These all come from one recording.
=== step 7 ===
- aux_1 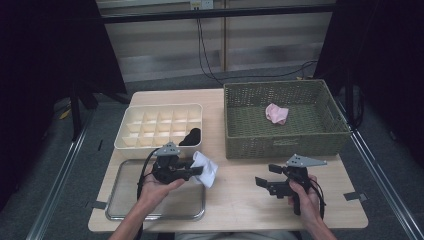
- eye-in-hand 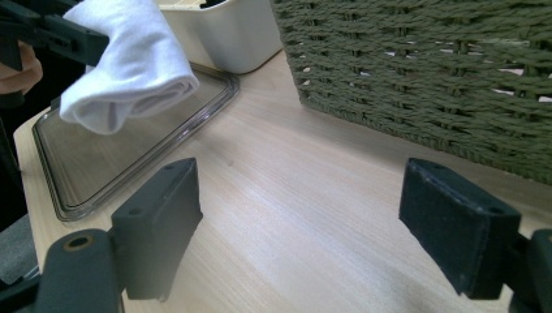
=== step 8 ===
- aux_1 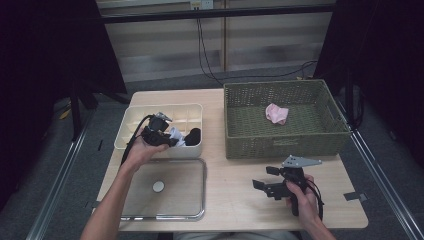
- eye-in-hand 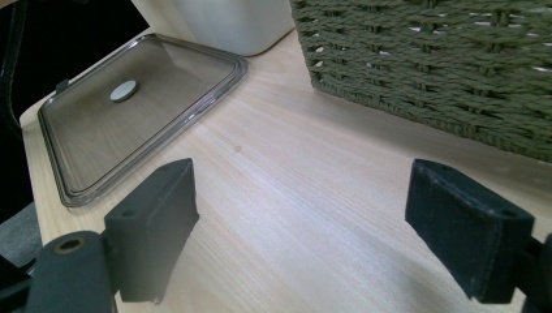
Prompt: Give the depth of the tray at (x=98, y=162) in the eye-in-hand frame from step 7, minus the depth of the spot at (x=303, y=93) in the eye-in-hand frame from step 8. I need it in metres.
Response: 0.056 m

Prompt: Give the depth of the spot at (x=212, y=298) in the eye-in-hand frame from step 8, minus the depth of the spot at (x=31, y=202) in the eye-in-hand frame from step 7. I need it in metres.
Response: -0.128 m

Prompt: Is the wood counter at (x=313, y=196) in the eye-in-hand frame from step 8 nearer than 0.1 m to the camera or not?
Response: no

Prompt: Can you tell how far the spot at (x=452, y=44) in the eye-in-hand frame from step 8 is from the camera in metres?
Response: 0.125 m

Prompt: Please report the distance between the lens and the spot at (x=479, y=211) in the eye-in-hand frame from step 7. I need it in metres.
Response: 0.061 m

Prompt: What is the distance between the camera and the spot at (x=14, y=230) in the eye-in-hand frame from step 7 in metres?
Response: 1.296 m

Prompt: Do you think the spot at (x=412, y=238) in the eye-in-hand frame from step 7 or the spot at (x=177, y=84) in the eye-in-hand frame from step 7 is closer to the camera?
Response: the spot at (x=412, y=238) in the eye-in-hand frame from step 7

